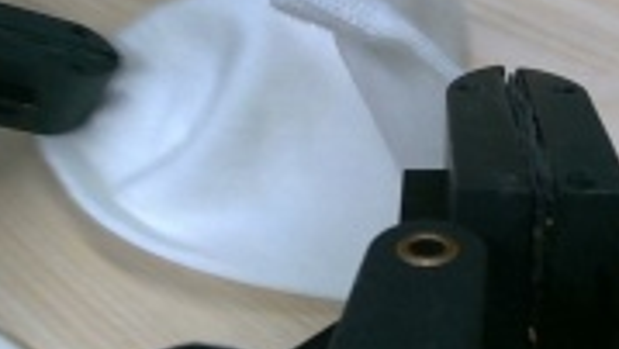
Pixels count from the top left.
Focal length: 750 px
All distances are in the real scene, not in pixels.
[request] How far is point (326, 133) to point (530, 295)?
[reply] Approx. 114 millimetres.
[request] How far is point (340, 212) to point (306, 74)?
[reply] Approx. 38 millimetres.
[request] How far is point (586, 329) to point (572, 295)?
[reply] Approx. 4 millimetres.
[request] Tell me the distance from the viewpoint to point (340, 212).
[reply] Approx. 180 millimetres.
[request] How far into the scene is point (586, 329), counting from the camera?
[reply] Approx. 75 millimetres.
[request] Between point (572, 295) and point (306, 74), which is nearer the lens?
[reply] Point (572, 295).
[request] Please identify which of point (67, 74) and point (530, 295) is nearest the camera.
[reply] Point (530, 295).
